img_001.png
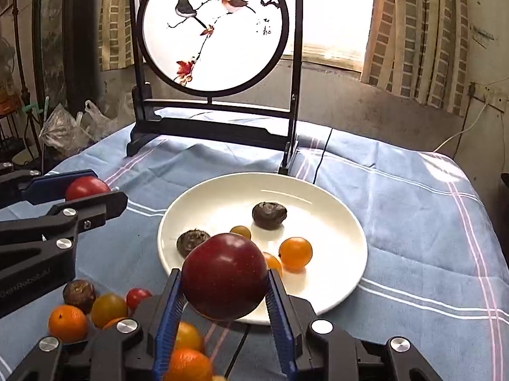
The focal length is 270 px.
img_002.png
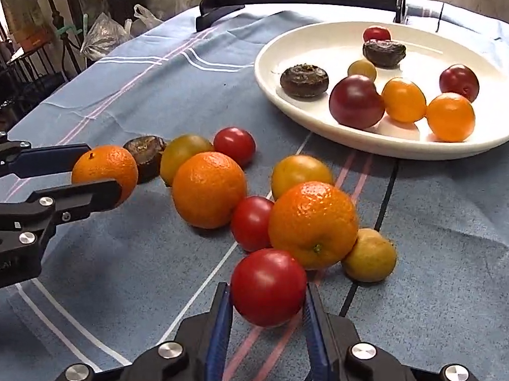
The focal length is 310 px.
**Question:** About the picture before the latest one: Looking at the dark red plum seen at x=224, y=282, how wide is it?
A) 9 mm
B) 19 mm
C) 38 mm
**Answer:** C

